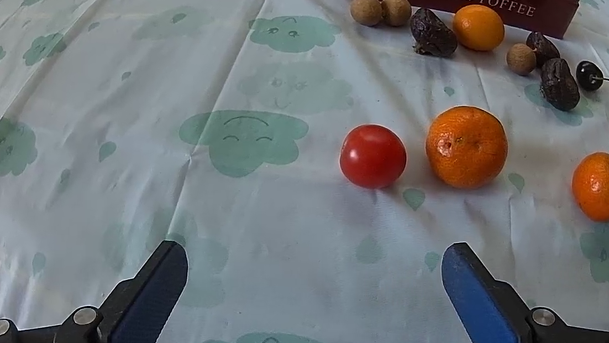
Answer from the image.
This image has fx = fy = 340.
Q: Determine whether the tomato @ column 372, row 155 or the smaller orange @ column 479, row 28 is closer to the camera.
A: The tomato
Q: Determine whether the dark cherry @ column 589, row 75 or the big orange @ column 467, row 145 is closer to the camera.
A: The big orange
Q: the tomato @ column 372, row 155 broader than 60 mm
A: Nope
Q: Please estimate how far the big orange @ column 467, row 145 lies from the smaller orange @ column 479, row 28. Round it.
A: 12 cm
